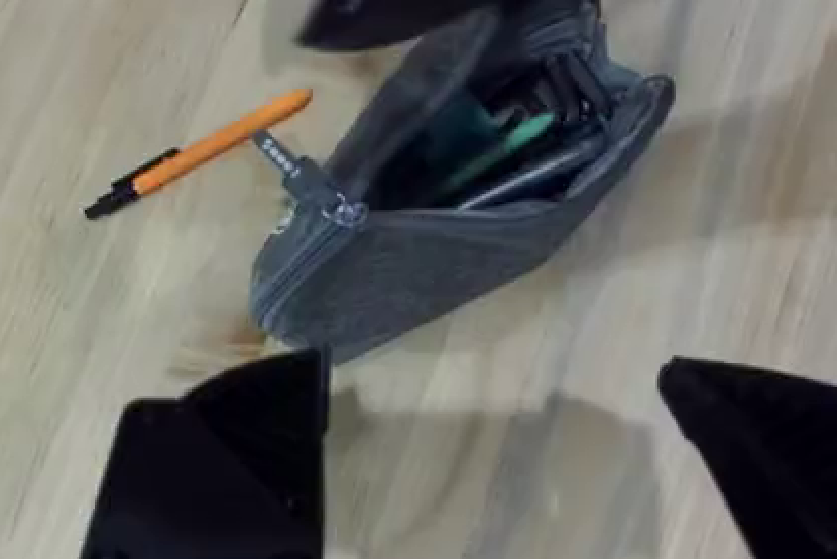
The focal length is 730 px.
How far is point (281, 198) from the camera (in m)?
0.420
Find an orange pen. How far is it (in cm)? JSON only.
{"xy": [178, 162], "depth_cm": 42.0}
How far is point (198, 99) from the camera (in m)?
0.436
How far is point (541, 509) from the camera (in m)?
0.375
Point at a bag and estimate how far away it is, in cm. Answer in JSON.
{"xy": [398, 243], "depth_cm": 33.4}
